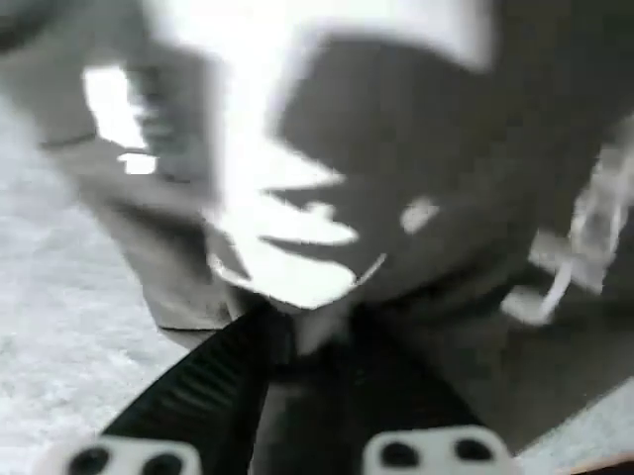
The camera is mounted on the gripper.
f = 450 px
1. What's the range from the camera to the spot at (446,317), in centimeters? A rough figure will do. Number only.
13
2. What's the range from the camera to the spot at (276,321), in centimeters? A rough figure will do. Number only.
12
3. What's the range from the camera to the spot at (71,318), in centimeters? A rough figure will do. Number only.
13
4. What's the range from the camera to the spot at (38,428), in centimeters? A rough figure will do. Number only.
16
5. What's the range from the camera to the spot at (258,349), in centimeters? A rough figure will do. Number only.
11
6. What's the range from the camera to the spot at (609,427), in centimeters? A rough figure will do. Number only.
16
